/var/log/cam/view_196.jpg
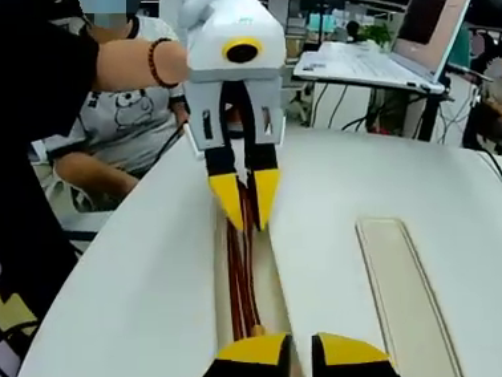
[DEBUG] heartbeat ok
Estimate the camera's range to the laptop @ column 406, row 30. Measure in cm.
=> About 53.1cm.
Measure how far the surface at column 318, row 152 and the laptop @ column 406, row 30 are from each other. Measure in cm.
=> About 44.7cm.
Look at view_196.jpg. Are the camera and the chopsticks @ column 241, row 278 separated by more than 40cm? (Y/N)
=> N.
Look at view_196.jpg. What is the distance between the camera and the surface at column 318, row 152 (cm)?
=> About 42.0cm.
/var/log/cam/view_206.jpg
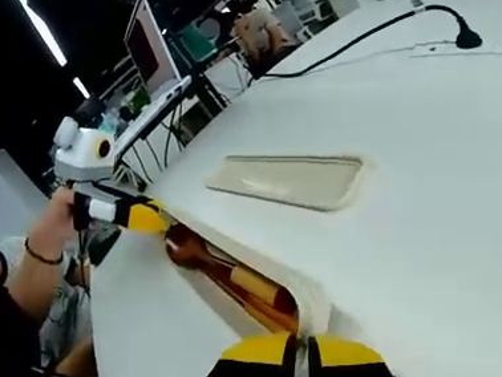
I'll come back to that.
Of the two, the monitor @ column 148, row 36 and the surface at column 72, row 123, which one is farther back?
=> The monitor @ column 148, row 36.
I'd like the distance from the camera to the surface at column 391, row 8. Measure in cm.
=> About 59.0cm.
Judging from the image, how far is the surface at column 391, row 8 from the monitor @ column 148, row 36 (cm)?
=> About 63.9cm.
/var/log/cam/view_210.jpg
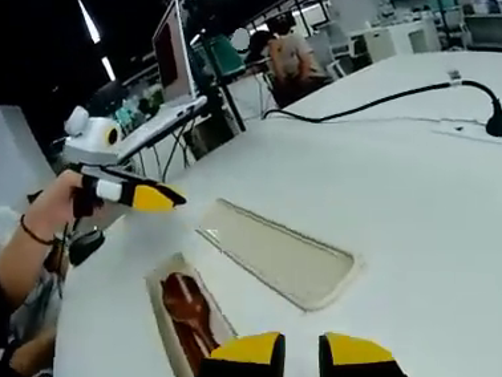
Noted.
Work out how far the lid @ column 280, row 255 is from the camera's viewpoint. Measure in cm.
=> About 23.9cm.
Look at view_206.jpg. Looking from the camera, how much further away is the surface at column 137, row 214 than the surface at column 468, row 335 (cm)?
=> About 20.8cm.
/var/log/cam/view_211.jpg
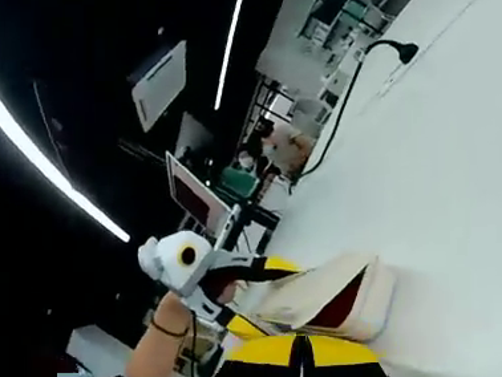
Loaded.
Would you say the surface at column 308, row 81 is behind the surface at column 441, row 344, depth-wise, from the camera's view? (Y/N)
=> Y.
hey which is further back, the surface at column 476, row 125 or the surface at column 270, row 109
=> The surface at column 270, row 109.
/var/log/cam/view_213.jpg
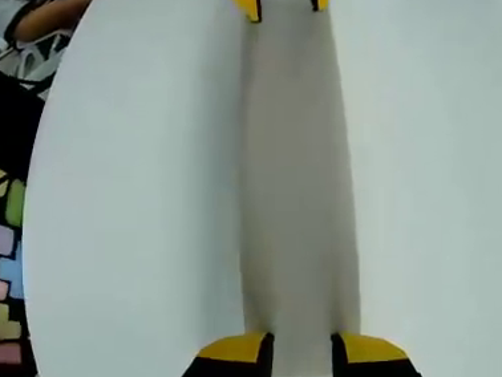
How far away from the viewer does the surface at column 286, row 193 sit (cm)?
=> About 13.3cm.
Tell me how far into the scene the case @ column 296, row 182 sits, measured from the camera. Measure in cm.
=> About 13.4cm.
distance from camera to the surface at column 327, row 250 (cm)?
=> About 12.3cm.
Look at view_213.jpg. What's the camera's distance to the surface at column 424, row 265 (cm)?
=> About 13.6cm.
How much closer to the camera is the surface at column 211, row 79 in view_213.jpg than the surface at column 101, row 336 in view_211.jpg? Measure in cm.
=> 383.0cm.
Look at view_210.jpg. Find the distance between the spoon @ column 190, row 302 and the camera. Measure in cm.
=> About 21.7cm.
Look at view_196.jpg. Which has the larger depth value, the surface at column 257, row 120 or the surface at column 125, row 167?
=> The surface at column 125, row 167.
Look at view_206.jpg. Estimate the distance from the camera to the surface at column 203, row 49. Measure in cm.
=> About 166.9cm.
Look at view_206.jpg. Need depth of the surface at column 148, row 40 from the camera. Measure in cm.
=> About 59.2cm.
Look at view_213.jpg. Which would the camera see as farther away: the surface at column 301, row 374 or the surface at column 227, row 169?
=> The surface at column 227, row 169.
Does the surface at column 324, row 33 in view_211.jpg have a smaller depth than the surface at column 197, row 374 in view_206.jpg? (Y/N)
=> N.
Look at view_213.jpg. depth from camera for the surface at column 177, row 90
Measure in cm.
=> About 18.7cm.
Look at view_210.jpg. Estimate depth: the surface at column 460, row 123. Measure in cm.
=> About 28.4cm.
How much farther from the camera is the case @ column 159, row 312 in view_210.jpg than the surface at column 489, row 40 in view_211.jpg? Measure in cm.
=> 10.6cm.
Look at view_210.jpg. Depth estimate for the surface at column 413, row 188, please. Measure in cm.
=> About 22.9cm.
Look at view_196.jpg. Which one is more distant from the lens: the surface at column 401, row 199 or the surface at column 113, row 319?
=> The surface at column 401, row 199.
